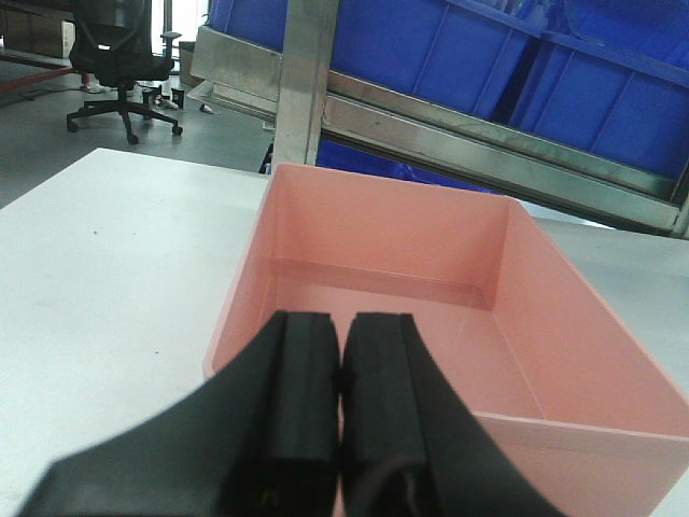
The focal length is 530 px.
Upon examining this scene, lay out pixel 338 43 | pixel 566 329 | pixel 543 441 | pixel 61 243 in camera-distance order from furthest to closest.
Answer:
pixel 338 43, pixel 61 243, pixel 566 329, pixel 543 441

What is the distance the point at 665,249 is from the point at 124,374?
30.51 inches

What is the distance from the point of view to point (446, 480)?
0.063m

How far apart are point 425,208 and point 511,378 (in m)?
0.174

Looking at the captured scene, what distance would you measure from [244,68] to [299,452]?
0.726m

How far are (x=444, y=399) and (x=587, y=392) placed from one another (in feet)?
1.030

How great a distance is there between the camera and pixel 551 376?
387 mm

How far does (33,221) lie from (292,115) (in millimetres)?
343

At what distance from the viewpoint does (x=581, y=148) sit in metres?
0.811

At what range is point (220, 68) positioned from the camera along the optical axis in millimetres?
743

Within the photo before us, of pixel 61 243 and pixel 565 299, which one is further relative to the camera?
pixel 61 243

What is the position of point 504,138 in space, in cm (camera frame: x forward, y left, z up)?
(78.5, -25.5, 14.1)

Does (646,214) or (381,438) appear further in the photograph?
(646,214)

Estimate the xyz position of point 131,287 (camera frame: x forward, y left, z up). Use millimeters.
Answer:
(477, 179, -48)

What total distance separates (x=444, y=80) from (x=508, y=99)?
0.342 ft

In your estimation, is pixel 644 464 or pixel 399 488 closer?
pixel 399 488

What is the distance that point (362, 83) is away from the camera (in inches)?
29.58

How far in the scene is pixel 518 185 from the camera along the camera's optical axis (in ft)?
2.658

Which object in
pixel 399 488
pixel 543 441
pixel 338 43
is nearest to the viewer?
pixel 399 488

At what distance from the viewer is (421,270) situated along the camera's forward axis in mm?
548

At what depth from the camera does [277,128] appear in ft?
2.370

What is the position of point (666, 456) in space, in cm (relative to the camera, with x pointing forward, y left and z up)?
(25.3, -16.0, -10.6)

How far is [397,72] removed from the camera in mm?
764
